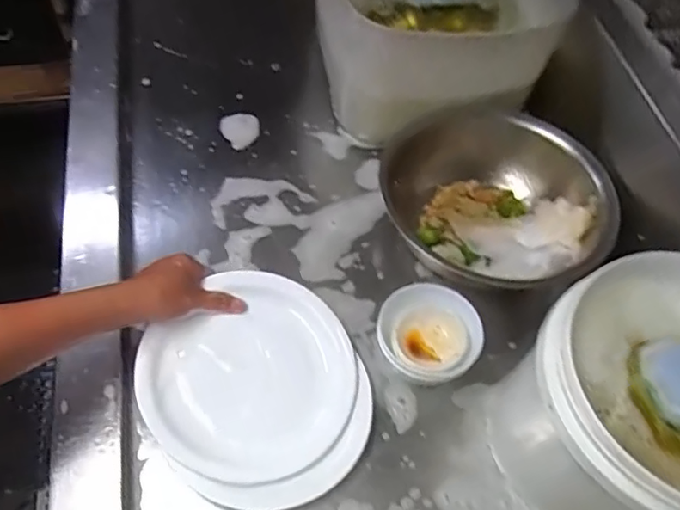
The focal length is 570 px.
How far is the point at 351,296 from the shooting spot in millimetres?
697

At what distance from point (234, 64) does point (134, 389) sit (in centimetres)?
54.3

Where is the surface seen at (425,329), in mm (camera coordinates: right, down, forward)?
(91, 82, 618)

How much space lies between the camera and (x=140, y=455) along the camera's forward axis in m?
0.56

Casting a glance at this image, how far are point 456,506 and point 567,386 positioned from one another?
0.645 ft

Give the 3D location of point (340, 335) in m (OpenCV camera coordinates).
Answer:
(0.000, 0.090, 0.625)

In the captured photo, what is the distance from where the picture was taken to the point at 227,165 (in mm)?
784

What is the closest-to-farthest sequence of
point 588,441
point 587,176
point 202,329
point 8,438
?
point 588,441 < point 202,329 < point 587,176 < point 8,438

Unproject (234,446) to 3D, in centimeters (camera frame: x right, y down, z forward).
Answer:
(-10.9, 19.8, 56.2)

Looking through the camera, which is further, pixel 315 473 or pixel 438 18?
pixel 438 18

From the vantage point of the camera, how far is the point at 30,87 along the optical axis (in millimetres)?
1374

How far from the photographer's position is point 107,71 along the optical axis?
857mm

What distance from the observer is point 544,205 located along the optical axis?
0.74 metres

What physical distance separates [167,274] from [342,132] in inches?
14.37

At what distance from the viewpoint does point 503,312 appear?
70.0 centimetres

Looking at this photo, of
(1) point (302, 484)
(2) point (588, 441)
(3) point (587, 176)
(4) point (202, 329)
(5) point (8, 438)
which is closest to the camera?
(2) point (588, 441)

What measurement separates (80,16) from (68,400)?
25.09 inches

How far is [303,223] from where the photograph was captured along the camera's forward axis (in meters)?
0.75

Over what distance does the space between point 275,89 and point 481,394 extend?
20.82 inches

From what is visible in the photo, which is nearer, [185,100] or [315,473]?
[315,473]

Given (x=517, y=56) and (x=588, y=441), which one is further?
(x=517, y=56)

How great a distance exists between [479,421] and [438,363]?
0.08m

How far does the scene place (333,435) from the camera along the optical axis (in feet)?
1.88
